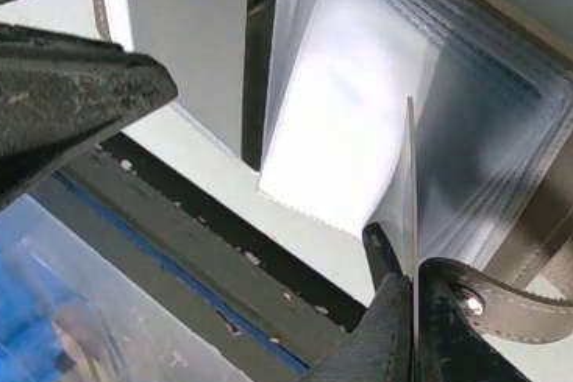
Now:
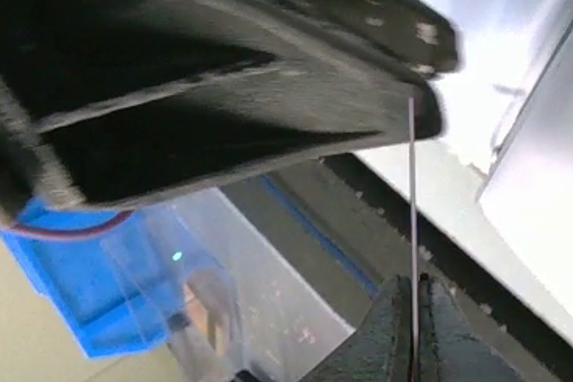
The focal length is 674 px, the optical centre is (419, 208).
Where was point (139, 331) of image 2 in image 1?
[16, 379]
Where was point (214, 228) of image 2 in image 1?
[68, 261]
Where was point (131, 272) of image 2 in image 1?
[0, 317]
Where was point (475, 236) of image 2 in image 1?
[292, 233]
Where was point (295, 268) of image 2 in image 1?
[147, 291]
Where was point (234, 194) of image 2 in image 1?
[70, 220]
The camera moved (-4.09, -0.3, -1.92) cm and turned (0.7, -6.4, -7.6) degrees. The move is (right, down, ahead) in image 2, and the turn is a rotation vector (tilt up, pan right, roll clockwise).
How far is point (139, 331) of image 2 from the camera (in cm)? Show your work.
Same point in image 1: (16, 379)
Lens distortion: small
Corrected for the turn = (16, 379) rotated by (-0.7, 6.4, 7.6) degrees = (93, 330)
Disparity in x = 93 - 139 = -46 px
Pixels from centre = 93 - 419 = -326 px
Depth = (focal length × move right - pixels from centre × move ahead) / disparity = (674 × (-4.09) - (-326) × (-1.92)) / (-46) = (-2756.66 - 625.92) / (-46) = -3382.58 / (-46) = 73.5 cm
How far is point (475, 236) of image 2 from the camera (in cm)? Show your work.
Same point in image 1: (292, 233)
Lens distortion: small
Corrected for the turn = (292, 233) rotated by (-0.7, 6.4, 7.6) degrees = (366, 229)
Disparity in x = 366 - 475 = -109 px
Pixels from centre = 366 - 419 = -53 px
Depth = (focal length × move right - pixels from centre × move ahead) / disparity = (674 × (-4.09) - (-53) × (-1.92)) / (-109) = (-2756.66 - 101.76) / (-109) = -2858.42 / (-109) = 26.2 cm
